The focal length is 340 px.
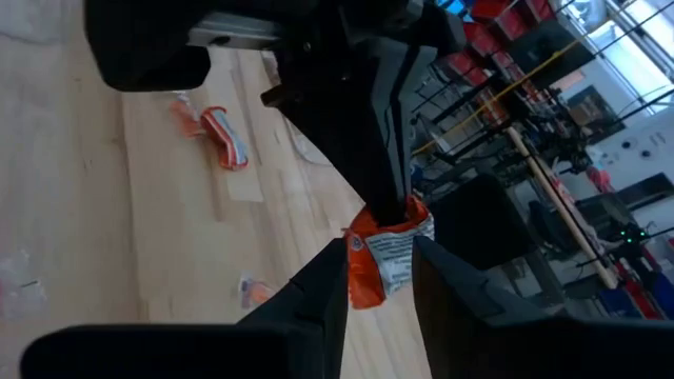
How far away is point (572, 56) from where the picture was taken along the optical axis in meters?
2.405

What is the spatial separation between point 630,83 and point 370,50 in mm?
4850

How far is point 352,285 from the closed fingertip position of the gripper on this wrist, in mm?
25

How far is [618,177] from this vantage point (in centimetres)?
384.5

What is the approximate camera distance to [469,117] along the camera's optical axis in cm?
331.5

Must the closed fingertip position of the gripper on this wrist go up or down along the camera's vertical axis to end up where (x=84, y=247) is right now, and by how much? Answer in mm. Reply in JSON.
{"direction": "down", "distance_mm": 22}

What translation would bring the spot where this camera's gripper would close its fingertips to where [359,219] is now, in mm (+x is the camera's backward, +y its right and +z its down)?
(-56, -1, -5)

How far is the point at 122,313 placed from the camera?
0.769 feet

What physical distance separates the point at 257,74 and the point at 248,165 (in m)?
0.178

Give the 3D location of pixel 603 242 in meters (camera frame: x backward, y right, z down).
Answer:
(-2.444, 1.907, 0.374)

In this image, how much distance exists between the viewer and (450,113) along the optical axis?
11.312 feet

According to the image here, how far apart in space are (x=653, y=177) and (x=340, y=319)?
16.307ft

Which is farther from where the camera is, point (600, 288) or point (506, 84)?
point (506, 84)

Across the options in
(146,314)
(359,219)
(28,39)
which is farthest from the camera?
(28,39)

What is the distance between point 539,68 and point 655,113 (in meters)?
2.222

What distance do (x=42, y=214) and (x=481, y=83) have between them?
3.605m

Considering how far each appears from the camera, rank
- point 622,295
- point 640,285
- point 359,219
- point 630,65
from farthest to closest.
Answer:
point 630,65 > point 622,295 > point 640,285 > point 359,219

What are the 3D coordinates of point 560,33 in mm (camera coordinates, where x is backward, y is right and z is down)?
(-2470, 1614, -1148)

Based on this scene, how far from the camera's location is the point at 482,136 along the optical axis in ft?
9.827

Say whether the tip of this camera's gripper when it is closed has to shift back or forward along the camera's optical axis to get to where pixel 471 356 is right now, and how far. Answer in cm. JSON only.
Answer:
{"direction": "back", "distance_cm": 4.7}

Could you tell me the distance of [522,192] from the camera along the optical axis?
308.3cm

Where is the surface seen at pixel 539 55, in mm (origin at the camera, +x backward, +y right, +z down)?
(-2582, 1524, -1030)

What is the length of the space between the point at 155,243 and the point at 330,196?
0.246 metres

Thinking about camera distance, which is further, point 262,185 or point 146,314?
point 262,185

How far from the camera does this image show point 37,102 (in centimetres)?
26.5

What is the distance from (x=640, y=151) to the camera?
3735 millimetres
